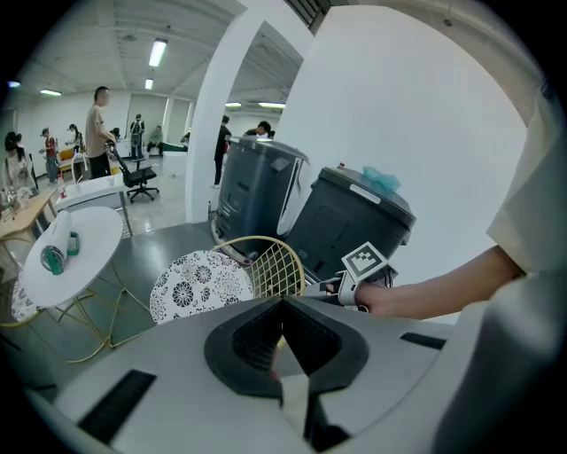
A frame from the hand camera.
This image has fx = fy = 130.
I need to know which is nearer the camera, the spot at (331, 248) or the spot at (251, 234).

spot at (331, 248)

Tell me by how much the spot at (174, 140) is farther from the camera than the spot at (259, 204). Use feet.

9.5

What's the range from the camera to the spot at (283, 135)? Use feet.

4.8

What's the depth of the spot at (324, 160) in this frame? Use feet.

4.0

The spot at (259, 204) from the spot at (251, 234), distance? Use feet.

0.9

